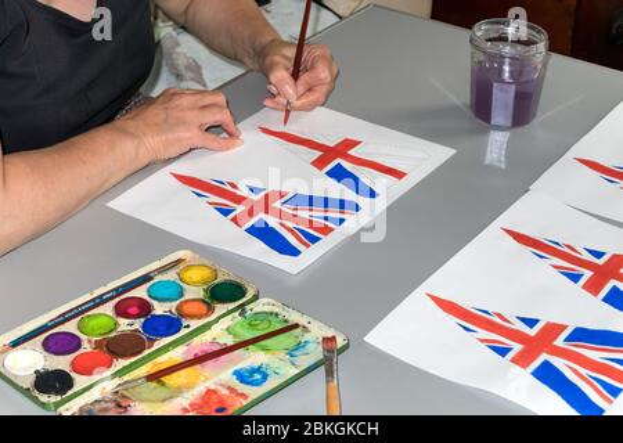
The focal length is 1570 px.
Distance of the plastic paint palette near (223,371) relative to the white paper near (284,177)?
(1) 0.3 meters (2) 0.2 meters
(1)

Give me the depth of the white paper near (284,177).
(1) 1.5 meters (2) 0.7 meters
(1)

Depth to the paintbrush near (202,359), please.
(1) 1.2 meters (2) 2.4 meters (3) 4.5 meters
(1)

